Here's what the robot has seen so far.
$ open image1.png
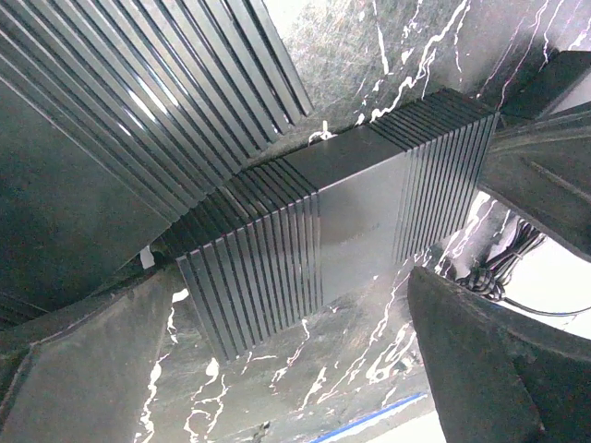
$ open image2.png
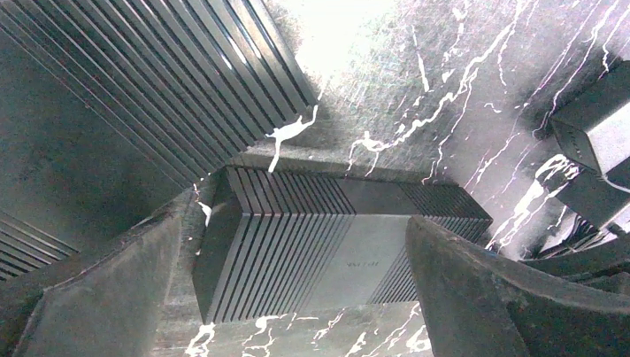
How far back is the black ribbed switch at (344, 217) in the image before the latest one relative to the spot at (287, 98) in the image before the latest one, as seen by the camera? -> Around 4.3 centimetres.
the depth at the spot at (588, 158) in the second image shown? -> Around 20.7 centimetres.
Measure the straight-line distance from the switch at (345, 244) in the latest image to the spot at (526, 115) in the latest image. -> Around 12.3 centimetres.
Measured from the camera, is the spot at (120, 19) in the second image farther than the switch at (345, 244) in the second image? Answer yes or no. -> No.
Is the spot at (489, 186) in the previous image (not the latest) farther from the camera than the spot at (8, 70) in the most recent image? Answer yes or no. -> Yes.
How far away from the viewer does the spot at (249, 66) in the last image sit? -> Around 10.3 centimetres.
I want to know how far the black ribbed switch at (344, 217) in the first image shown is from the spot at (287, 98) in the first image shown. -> Around 5.7 centimetres.
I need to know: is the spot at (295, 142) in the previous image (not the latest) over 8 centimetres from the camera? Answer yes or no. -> Yes.
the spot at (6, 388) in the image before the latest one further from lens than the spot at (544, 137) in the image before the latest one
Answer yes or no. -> No.
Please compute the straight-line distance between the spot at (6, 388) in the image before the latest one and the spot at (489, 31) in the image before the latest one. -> Around 20.4 centimetres.
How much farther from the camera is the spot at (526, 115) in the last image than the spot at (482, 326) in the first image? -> 11.4 centimetres.
